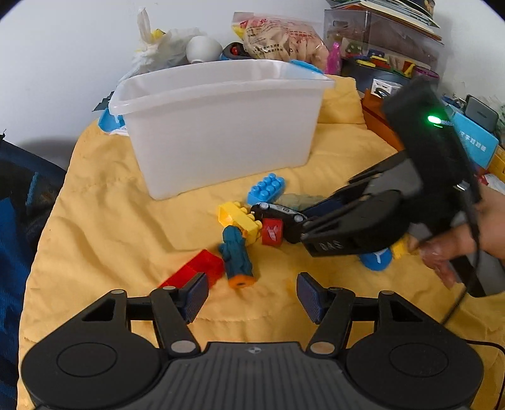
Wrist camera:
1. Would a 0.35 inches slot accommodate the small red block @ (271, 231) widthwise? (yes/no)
No.
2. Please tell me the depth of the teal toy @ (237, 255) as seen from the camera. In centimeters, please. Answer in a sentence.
Measured from the camera, the teal toy @ (237, 255) is 21.5 centimeters away.
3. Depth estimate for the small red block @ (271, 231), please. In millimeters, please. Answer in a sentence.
In this image, the depth of the small red block @ (271, 231) is roughly 237 millimeters.
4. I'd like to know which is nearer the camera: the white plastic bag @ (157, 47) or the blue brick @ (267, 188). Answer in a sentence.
Of the white plastic bag @ (157, 47) and the blue brick @ (267, 188), the lower depth value goes to the blue brick.
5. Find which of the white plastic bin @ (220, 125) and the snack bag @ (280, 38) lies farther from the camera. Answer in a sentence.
Comparing the white plastic bin @ (220, 125) with the snack bag @ (280, 38), the object at greater depth is the snack bag.
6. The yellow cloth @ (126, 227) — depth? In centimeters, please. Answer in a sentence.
The distance from the camera to the yellow cloth @ (126, 227) is 23.7 centimeters.
